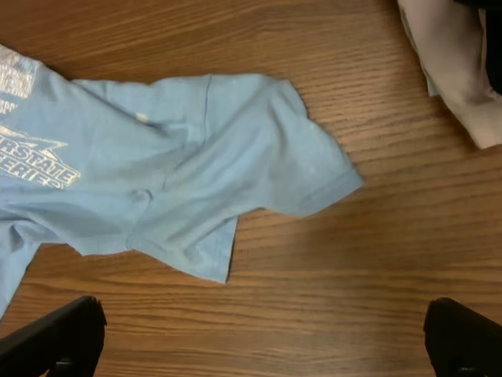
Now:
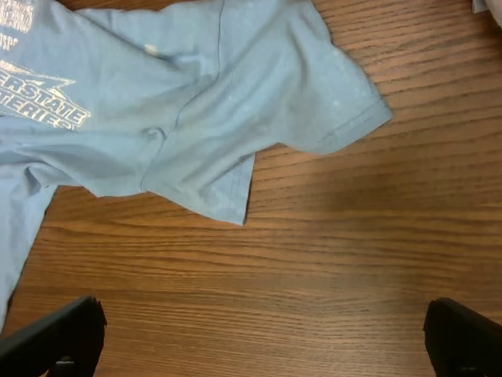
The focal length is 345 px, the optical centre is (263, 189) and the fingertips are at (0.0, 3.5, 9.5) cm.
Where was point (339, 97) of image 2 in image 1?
[315, 164]
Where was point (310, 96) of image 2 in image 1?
[289, 164]
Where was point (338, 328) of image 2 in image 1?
out of view
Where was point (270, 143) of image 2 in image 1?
[252, 207]
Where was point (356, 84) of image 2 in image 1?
[330, 153]
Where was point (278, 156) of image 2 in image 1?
[259, 217]
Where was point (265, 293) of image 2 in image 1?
[246, 352]
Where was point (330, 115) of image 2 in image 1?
[308, 181]
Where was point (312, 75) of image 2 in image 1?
[291, 145]
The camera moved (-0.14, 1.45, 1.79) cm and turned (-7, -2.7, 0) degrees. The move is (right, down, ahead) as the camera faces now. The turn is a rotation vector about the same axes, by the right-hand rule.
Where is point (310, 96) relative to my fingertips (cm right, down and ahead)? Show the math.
Same point in image 1: (289, 164)
Lens distortion: small
Corrected for the turn = (289, 164) rotated by (7, 2.7, 0) degrees = (306, 121)
Parallax in y = 121 − 96 = 25 px
Pixels from centre = 121 − 189 = -68 px
Depth = (focal length × move down − pixels from centre × move ahead) ÷ parallax = (345 × 1.45 − (-68) × 1.79) ÷ 25 = (500.25 − (-121.72)) ÷ 25 = 621.97 ÷ 25 = 24.9 cm
Right of the camera = (x − centre x) × depth ÷ focal length = (310 − 263) × 24.9 ÷ 345 = 3.4 cm
Down from the camera = (y − centre y) × depth ÷ focal length = (96 − 189) × 24.9 ÷ 345 = -6.7 cm
Offset = (right, down, depth) − fingertips = (3.4, -6.7, 24.9) − (0.0, 3.5, 9.5) = (3.4, -10.2, 15.4) cm
Between the fingers? no
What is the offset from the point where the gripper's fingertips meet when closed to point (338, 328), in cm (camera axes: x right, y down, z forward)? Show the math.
Same point in image 1: out of view, so can't triangulate
Estimated depth ≈ 28.7 cm
Right of the camera = (x − centre x) × depth ÷ focal length = (338 − 263) × 28.7 ÷ 345 = 6.2 cm
Down from the camera = (y − centre y) × depth ÷ focal length = (328 − 189) × 28.7 ÷ 345 = 11.6 cm
Offset = (right, down, depth) − fingertips = (6.2, 11.6, 28.7) − (0.0, 3.5, 9.5) = (6.2, 8.1, 19.2) cm
Between the fingers? no
